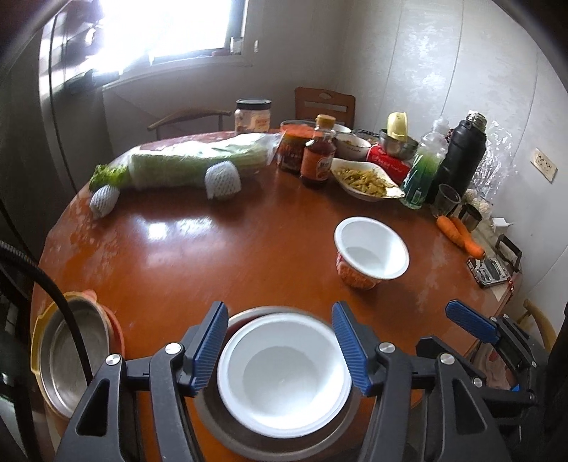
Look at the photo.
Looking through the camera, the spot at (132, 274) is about 10.0 inches away.
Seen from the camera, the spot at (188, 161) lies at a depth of 13.7 inches.
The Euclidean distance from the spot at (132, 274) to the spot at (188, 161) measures 8.6 inches.
